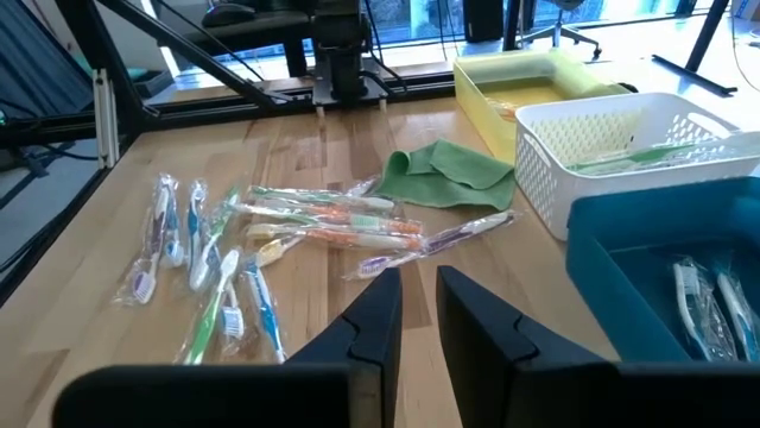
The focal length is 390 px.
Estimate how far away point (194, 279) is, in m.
0.36
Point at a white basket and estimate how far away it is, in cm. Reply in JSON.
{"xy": [571, 130], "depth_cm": 45.0}
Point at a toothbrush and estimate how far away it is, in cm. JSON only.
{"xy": [230, 260], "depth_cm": 36.9}
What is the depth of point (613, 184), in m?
0.33
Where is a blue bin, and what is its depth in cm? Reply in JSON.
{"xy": [637, 230], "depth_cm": 35.7}
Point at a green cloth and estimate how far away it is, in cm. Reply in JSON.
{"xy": [442, 176], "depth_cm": 47.7}
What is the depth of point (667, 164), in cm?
37.0
